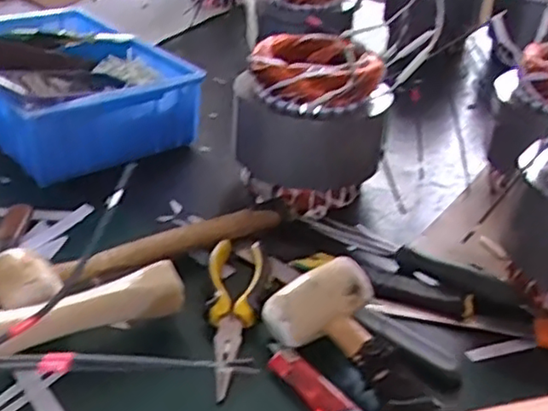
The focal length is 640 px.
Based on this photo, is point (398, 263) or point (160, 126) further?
point (160, 126)

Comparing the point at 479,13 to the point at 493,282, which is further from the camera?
the point at 479,13

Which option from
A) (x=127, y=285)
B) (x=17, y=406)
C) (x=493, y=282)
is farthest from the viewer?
(x=493, y=282)

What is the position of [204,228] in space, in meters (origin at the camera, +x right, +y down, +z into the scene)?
(-0.061, 0.020, 0.558)

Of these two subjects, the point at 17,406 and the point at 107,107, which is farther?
the point at 107,107

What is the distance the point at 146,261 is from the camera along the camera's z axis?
1.718 feet

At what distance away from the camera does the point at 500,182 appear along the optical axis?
0.696 m

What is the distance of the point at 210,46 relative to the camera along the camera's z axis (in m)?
1.124

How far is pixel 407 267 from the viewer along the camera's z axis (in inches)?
22.11

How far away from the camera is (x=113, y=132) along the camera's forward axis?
26.16 inches

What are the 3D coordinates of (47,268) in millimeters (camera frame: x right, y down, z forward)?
(-168, 46, 475)

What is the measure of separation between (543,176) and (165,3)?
0.893 m

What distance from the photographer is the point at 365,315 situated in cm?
48.7

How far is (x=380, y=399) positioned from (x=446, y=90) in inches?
23.88

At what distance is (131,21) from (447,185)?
2.494ft

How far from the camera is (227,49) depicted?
1101mm

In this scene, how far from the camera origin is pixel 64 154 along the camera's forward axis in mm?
621

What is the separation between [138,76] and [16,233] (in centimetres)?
27.0

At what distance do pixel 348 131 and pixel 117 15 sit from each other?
76.1 cm

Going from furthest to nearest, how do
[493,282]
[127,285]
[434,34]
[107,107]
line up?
[107,107]
[434,34]
[493,282]
[127,285]

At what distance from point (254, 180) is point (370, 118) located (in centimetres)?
13.2

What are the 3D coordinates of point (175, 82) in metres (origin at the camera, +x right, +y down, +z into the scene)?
(-0.107, -0.135, 0.703)

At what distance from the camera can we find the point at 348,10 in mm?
967
